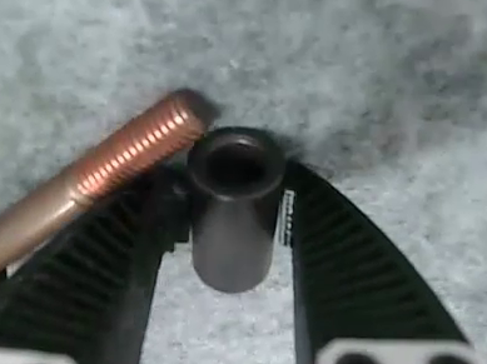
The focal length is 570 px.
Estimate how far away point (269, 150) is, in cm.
10.5
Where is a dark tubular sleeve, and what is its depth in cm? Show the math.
Location: (235, 242)
Edges: (195, 210), (277, 210)
Span in pixels = 277 - 195 = 82 px
Physical span ~ 1.5 cm
Depth = focal length * physical span / span in pixels = 570 * 1.5 / 82 = 10.4 cm
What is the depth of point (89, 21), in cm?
8.8
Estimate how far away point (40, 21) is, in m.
0.09
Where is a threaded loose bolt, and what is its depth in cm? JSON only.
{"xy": [71, 185], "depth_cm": 11.0}
